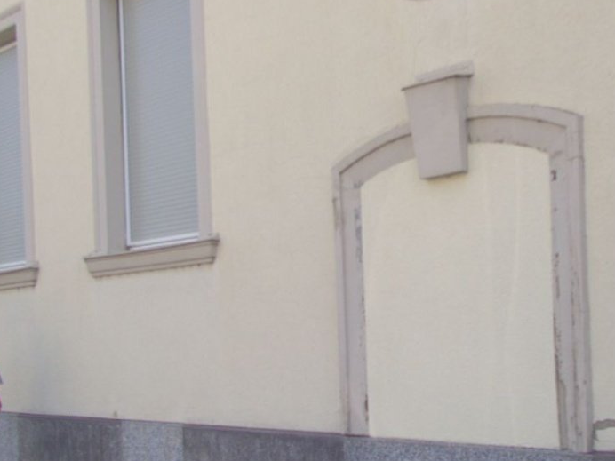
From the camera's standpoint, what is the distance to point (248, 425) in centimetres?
599

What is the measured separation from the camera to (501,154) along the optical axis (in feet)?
15.6

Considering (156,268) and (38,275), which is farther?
(38,275)

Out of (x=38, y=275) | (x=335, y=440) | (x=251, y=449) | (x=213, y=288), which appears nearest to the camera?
(x=335, y=440)

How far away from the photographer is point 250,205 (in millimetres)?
6084

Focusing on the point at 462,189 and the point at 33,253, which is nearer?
the point at 462,189

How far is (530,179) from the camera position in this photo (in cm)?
461

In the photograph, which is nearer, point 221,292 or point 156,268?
point 221,292

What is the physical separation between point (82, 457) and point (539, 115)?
476cm

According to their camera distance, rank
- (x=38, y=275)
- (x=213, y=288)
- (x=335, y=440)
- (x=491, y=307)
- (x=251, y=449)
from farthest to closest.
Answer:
(x=38, y=275)
(x=213, y=288)
(x=251, y=449)
(x=335, y=440)
(x=491, y=307)

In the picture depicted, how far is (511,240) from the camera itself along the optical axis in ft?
15.3

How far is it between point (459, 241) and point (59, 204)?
13.5 ft

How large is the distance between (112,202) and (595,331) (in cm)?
433

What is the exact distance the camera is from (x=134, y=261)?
6865 millimetres

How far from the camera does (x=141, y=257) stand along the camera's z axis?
22.3ft

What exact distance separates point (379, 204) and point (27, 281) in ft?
13.2

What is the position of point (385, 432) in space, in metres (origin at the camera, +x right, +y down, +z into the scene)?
(0.46, 1.16, 5.15)

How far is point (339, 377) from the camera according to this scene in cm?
544

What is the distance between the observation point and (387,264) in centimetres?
522

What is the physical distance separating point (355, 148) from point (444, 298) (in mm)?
1077

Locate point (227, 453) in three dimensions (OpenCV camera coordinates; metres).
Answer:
(-0.56, 1.51, 6.06)

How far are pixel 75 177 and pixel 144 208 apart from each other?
31.0 inches

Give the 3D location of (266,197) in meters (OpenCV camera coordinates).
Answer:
(-0.27, -0.20, 5.94)
